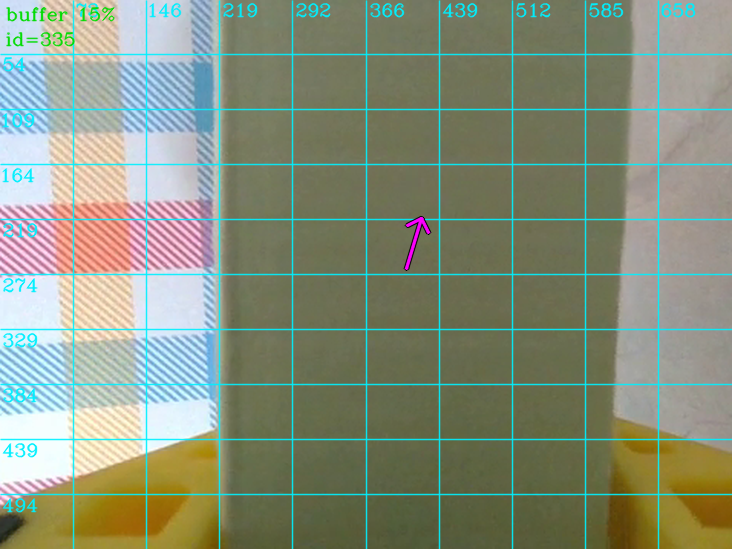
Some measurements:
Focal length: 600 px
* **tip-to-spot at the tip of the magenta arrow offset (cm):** left 0 / up 4 / back 1
